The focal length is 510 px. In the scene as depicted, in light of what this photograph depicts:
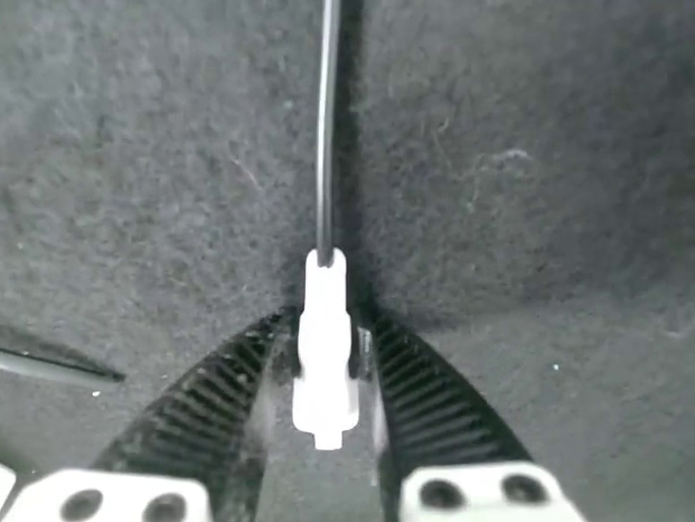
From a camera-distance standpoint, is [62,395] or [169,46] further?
[62,395]

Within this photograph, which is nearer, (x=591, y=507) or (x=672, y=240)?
(x=672, y=240)

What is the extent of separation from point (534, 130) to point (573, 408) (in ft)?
0.28

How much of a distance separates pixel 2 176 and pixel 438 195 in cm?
8.2

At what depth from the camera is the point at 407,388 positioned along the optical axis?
9.8cm

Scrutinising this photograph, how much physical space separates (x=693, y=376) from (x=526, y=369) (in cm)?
4.0

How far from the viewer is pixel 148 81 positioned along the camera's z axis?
0.08 metres

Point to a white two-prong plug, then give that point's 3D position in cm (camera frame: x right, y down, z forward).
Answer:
(323,369), at (-0.5, 2.3, 10.9)

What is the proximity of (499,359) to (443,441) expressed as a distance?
0.04 metres

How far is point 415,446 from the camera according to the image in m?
0.09

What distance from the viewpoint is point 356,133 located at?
85 mm

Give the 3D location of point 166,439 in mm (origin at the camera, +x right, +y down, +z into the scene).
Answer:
(-31, 30, 86)

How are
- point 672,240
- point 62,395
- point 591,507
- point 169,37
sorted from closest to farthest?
point 169,37, point 672,240, point 62,395, point 591,507

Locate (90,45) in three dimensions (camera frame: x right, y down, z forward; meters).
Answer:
(-0.039, -0.033, 0.077)

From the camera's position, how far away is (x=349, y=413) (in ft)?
0.39

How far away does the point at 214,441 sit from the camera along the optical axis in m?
0.09

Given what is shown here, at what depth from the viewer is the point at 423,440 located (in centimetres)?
8.7

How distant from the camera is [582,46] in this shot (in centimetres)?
7.4
